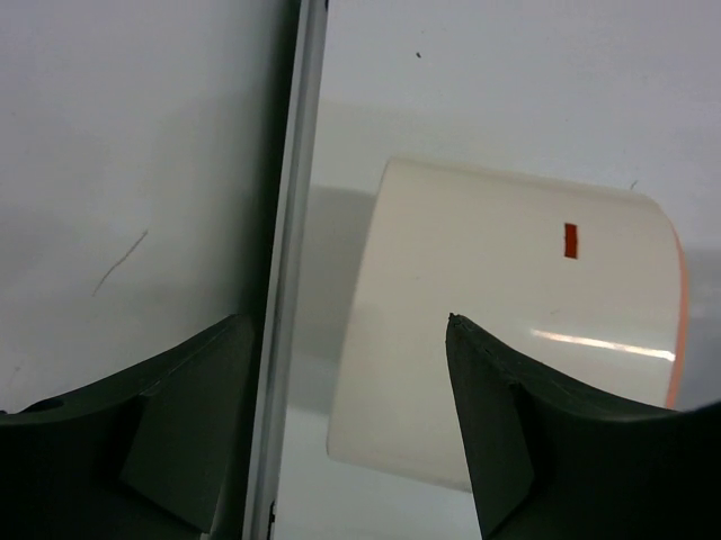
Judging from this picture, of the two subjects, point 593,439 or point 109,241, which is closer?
point 593,439

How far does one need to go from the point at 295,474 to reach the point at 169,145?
35.0cm

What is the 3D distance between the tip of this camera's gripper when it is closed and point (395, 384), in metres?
0.09

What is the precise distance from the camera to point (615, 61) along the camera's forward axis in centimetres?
47.5

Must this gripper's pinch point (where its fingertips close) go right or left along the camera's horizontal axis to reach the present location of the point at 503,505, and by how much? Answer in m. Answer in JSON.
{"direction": "right", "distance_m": 0.036}

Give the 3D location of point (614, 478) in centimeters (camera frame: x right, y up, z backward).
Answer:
(3.1, -2.6, -5.4)

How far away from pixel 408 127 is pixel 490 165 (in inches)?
3.87

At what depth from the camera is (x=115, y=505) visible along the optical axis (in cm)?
7.2

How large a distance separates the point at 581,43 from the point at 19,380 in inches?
22.80

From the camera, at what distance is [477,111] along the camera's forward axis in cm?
47.9

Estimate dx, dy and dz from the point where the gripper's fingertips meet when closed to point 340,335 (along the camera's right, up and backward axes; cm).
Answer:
(-1.9, -5.2, -32.6)

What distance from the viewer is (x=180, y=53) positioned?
1.188 feet

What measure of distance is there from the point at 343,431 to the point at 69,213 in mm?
208

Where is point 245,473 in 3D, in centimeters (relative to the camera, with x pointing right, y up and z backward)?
(-14.3, -24.3, -52.6)

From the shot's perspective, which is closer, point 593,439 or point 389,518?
point 593,439

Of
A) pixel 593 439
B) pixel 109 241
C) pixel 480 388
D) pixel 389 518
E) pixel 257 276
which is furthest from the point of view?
pixel 257 276

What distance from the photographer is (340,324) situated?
47.6 cm

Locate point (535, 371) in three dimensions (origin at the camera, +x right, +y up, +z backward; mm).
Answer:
(36, -22, -93)

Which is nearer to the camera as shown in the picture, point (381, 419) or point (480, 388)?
point (480, 388)

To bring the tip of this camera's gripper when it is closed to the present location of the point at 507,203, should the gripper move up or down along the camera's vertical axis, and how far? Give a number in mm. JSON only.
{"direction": "up", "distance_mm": 56}

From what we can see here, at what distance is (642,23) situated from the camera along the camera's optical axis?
1.562ft

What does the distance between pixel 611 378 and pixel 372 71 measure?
15.76 inches

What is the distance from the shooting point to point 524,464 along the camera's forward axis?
7.9 centimetres

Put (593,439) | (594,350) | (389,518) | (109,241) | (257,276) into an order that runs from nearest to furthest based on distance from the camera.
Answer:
(593,439)
(594,350)
(109,241)
(389,518)
(257,276)

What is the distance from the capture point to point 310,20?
20.39 inches

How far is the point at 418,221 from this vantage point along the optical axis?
0.775 feet

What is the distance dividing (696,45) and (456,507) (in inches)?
21.99
